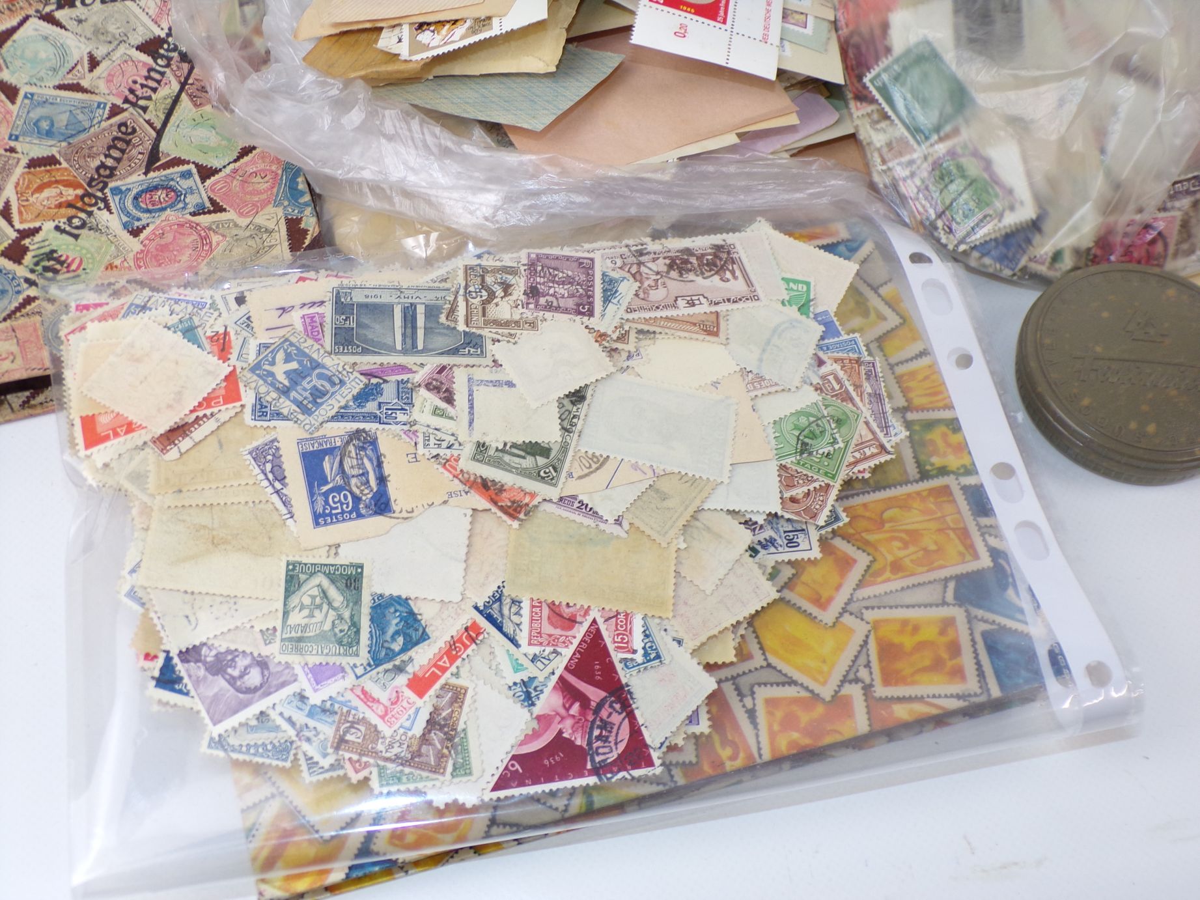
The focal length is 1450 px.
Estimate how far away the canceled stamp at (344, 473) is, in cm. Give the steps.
Edges: (337, 435), (354, 521)
Physical size ≈ 2.0 cm
Size in pixels = √((354 - 337)² + (521 - 435)²) = 88 px
Depth = focal length × physical size / size in pixels = 1450 × 2.0 / 88 = 33.0 cm
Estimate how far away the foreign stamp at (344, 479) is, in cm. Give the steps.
Edges: (336, 435), (353, 522)
Physical size ≈ 2.0 cm
Size in pixels = √((353 - 336)² + (522 - 435)²) = 89 px
Depth = focal length × physical size / size in pixels = 1450 × 2.0 / 89 = 32.6 cm
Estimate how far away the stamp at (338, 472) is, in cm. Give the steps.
Edges: (335, 435), (353, 521)
Physical size ≈ 2.0 cm
Size in pixels = √((353 - 335)² + (521 - 435)²) = 88 px
Depth = focal length × physical size / size in pixels = 1450 × 2.0 / 88 = 33.0 cm
